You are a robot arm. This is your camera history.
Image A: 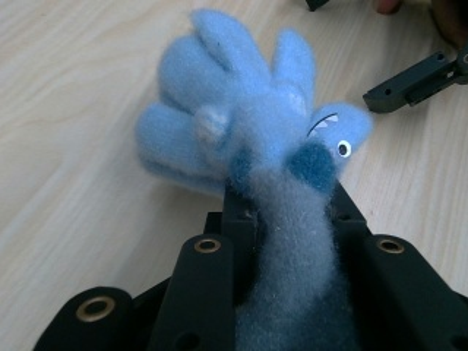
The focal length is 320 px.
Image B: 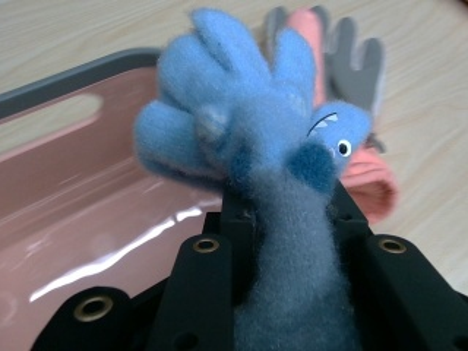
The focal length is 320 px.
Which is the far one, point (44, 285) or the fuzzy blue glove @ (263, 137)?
Point (44, 285).

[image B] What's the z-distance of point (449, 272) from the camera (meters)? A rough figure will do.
0.22 metres.

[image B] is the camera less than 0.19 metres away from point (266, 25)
No.

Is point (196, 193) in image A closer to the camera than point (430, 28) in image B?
Yes.

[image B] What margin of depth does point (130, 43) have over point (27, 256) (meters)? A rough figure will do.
0.09 metres.

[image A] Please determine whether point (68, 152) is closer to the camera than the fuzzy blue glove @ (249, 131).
No.

